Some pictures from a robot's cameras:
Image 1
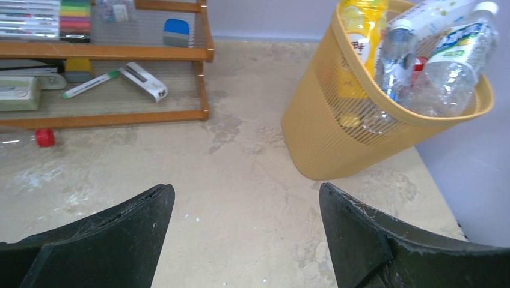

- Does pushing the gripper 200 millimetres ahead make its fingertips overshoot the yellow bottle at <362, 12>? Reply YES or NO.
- NO
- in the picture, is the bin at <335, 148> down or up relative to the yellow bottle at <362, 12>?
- down
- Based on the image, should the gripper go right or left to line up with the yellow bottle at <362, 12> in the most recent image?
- right
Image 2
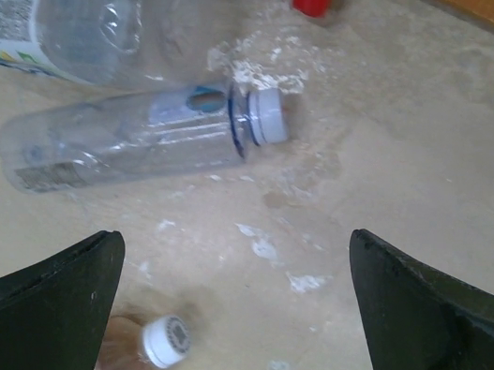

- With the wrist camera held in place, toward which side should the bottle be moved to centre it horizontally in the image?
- right
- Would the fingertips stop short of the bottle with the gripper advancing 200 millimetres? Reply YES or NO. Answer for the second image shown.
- NO
